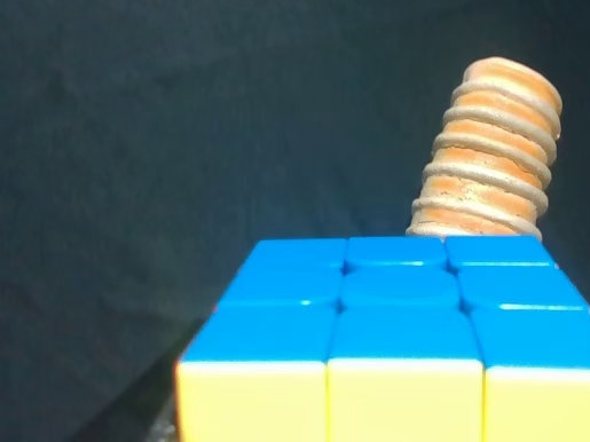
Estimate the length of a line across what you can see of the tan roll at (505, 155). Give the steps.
Real size ≈ 6.2 cm
Endpoints: (434, 141), (551, 165)
Apparent size = √((551 - 434)² + (165 - 141)²) = 119 px
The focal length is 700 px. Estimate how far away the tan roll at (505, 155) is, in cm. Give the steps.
Distance from the camera = focal length · real size / apparent size = 700 · 6.2 / 119 = 36.5 cm
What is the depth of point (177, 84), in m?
0.36
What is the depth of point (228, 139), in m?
0.36
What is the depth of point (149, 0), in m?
0.37
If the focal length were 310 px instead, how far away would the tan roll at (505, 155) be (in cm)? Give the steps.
Distance from the camera = focal length · real size / apparent size = 310 · 6.2 / 119 = 16.2 cm
